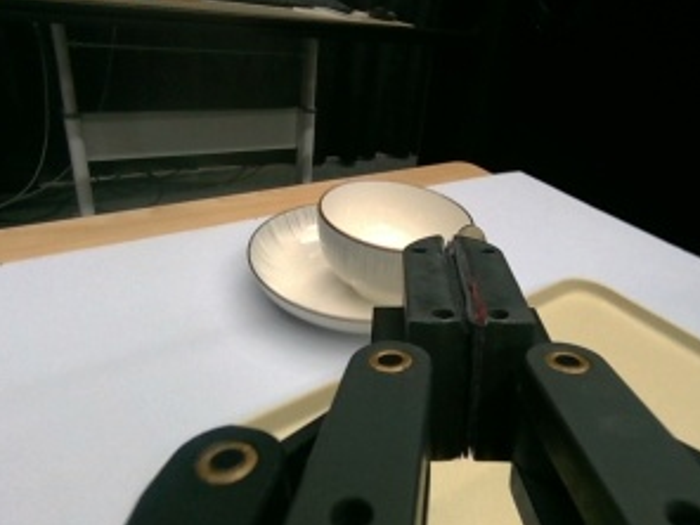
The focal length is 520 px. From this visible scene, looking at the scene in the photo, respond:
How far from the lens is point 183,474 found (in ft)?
0.184

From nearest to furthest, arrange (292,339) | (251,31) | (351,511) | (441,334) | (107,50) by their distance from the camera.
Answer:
1. (351,511)
2. (441,334)
3. (292,339)
4. (251,31)
5. (107,50)

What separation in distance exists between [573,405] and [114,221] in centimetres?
52.0

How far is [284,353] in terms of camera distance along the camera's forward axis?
0.344 meters

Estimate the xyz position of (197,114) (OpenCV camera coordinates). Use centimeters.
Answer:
(-49.2, -48.4, 171.9)

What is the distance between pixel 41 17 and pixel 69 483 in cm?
99.9

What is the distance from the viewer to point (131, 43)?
1525 mm

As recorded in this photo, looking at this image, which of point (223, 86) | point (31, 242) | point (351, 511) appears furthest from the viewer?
point (223, 86)

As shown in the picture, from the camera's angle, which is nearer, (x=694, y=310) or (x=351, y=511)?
(x=351, y=511)

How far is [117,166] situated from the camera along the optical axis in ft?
6.649

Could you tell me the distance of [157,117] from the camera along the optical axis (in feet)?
5.435

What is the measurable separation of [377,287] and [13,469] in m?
0.216

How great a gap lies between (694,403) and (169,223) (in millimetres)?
473

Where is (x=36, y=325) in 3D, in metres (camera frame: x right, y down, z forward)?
(-0.199, 0.040, 0.347)

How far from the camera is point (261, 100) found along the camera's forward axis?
1.835 meters

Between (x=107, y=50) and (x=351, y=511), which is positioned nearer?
(x=351, y=511)

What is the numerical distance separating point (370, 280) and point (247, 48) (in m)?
1.577

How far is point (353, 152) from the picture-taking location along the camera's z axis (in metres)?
2.500

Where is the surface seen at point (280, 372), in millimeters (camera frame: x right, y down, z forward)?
(-43, 69, 329)

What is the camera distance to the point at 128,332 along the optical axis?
1.145 feet

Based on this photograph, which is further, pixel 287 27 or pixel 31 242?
pixel 287 27

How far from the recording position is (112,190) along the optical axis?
1.996 meters

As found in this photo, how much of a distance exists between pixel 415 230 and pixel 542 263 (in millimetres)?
150
